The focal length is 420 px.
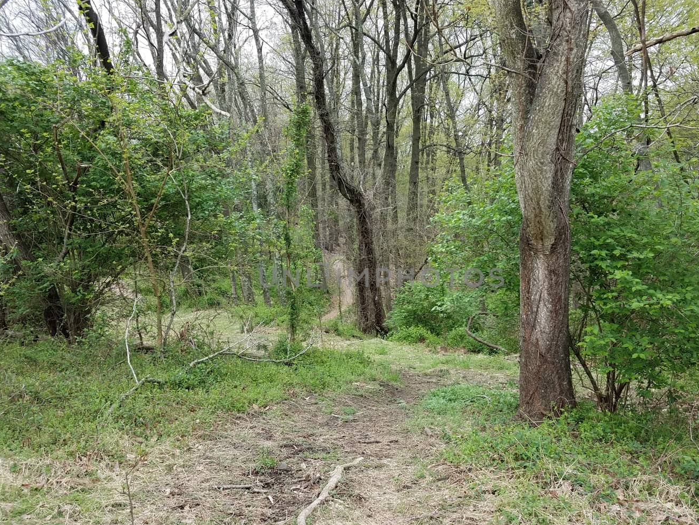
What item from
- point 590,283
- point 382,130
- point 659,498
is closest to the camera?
point 659,498

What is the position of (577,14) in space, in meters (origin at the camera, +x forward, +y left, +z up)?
(3.78, -2.11, 2.28)

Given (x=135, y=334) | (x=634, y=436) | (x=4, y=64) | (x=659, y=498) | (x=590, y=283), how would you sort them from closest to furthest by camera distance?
(x=659, y=498), (x=634, y=436), (x=590, y=283), (x=4, y=64), (x=135, y=334)

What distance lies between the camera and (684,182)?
3.95 m

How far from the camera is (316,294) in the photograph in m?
8.03

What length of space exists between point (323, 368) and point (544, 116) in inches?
198

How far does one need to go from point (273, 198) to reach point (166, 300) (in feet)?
18.5

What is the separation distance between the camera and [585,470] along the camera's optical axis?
3.18 meters

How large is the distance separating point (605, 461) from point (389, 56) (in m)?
12.7

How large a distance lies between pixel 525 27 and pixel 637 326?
3092 millimetres

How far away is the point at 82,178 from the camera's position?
6552 millimetres

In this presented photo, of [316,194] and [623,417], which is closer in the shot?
[623,417]

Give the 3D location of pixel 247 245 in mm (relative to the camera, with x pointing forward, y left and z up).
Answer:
(7784, 1824, 296)

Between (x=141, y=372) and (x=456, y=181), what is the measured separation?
5.02 m

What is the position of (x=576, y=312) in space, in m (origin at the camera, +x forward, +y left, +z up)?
(4.64, -2.62, -0.57)

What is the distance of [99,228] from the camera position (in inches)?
264

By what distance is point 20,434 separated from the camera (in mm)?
4042

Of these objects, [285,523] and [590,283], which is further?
[590,283]

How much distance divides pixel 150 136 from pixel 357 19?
803 centimetres

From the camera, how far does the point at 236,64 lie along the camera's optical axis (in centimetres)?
1482

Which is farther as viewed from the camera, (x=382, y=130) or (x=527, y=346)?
(x=382, y=130)

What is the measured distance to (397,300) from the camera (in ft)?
41.0

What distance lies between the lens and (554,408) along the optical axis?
13.3ft
